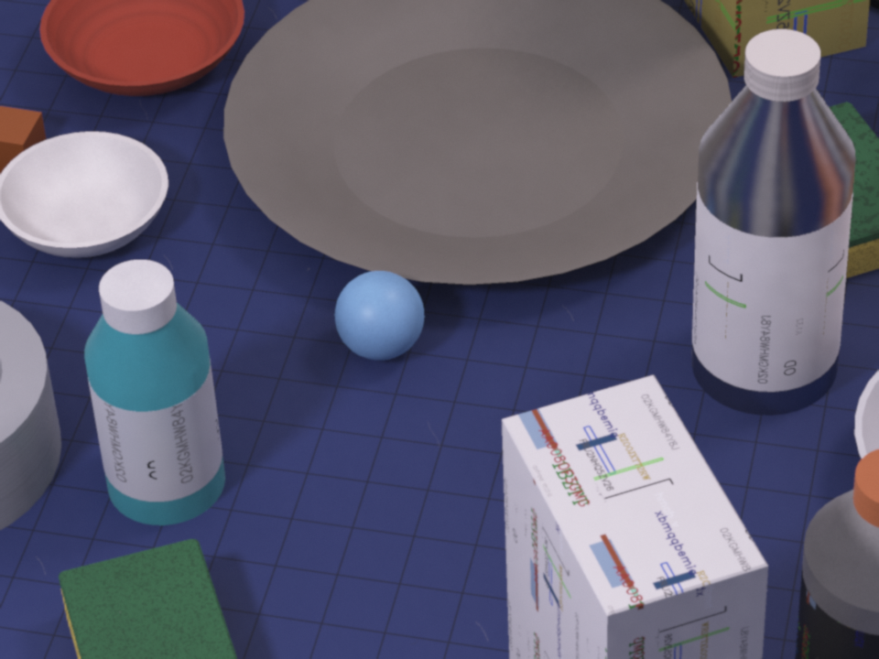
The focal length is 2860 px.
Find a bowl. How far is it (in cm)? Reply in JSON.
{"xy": [140, 41], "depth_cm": 144.8}
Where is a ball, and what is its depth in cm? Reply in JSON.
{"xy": [379, 315], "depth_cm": 125.6}
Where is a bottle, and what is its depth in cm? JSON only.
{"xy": [772, 235], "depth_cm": 117.7}
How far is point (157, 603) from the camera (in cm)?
115.2
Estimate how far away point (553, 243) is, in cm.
131.9
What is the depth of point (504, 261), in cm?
130.6
